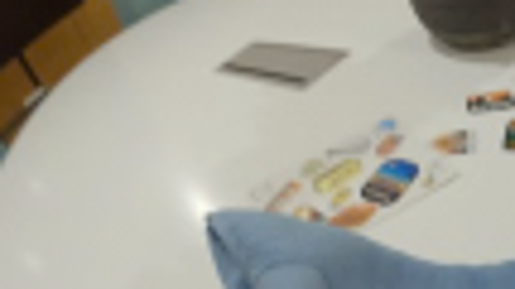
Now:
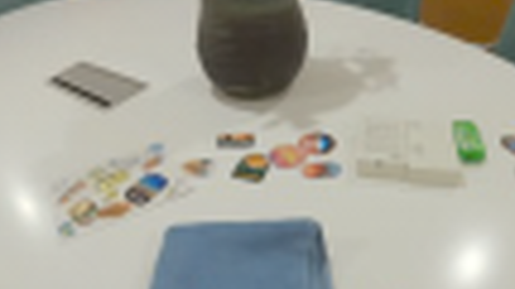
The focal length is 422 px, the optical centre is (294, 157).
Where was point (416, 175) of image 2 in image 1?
out of view
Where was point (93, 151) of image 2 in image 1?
[301, 140]
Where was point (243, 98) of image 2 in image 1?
[477, 50]
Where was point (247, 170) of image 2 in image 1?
out of view
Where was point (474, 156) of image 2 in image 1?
out of view
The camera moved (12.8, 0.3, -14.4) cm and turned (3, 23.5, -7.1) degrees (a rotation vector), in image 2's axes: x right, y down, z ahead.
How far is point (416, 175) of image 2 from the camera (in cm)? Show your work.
Match in image 1: out of view, so can't triangulate
Depth ≈ 57.2 cm
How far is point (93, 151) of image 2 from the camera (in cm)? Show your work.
Match in image 1: (301, 140)
Lens distortion: too large to triangulate
Depth ≈ 66.2 cm
